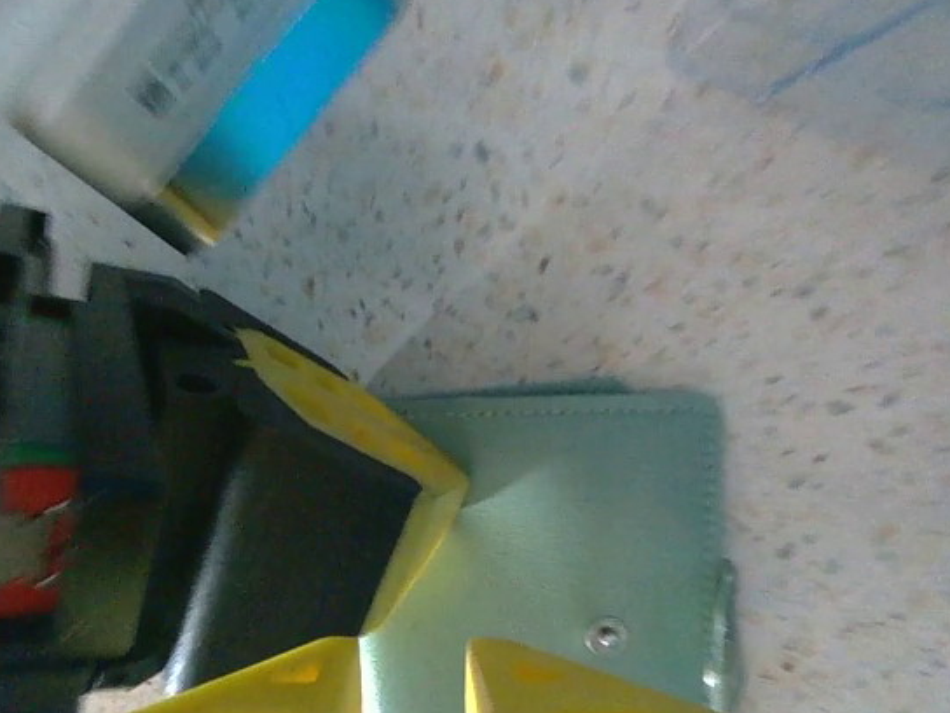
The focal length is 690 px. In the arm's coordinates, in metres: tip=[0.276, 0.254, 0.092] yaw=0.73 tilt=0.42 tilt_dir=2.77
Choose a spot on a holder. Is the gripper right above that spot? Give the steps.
Holder: pixel (592, 516)
Going straight down, the gripper lands at: (473, 529)
Gap right in the image ≈ 0.027 m
Gap up in the image ≈ 0.005 m
Image right, in the arm's axes = (cos(yaw), sin(yaw)) = (cos(0.73), sin(0.73)) = (0.745, 0.667)
Image up, in the arm's axes = (-sin(yaw), cos(yaw)) = (-0.667, 0.745)
Move = gap right × image right + gap up × image up = 0.027 × (0.745, 0.667) + 0.005 × (-0.667, 0.745) = (0.017, 0.022) m
New position = tip + move = (0.276, 0.254) + (0.017, 0.022) = (0.293, 0.276) m
Length of the move = √(0.017² + 0.022²) = 0.028 m
Lined up (within 0.02 m)? 0.028 ≥ 0.02, so no
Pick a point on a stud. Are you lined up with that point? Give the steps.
Stud: pixel (605, 638)
Going straight down, the gripper lands at: (473, 529)
Gap right in the image ≈ 0.030 m
Gap up in the image ≈ -0.023 m
Image right, in the arm's axes = (cos(yaw), sin(yaw)) = (cos(0.73), sin(0.73)) = (0.745, 0.667)
Image up, in the arm's axes = (-sin(yaw), cos(yaw)) = (-0.667, 0.745)
Move = gap right × image right + gap up × image up = 0.030 × (0.745, 0.667) + (-0.023) × (-0.667, 0.745) = (0.038, 0.003) m
New position = tip + move = (0.276, 0.254) + (0.038, 0.003) = (0.314, 0.257) m
Length of the move = √(0.038² + 0.003²) = 0.038 m
Lined up (within 0.02 m)? 0.038 ≥ 0.02, so no
